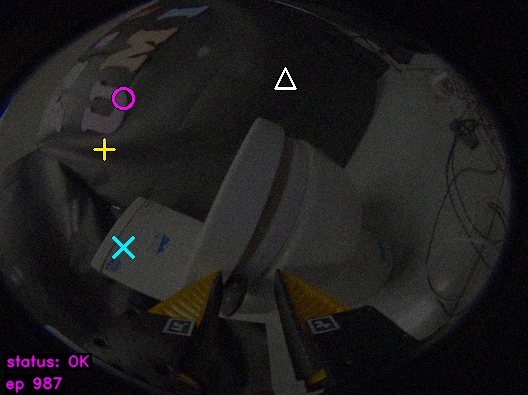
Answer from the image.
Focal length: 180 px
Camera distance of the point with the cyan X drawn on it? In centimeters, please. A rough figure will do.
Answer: 37 cm.
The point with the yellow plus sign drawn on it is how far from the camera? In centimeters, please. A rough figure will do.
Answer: 60 cm.
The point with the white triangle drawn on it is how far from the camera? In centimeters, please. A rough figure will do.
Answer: 54 cm.
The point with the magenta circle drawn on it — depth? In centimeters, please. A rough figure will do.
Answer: 48 cm.
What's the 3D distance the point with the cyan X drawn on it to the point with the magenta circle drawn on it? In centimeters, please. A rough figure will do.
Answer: 71 cm.
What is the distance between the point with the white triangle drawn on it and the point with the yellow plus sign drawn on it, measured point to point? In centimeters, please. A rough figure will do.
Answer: 91 cm.
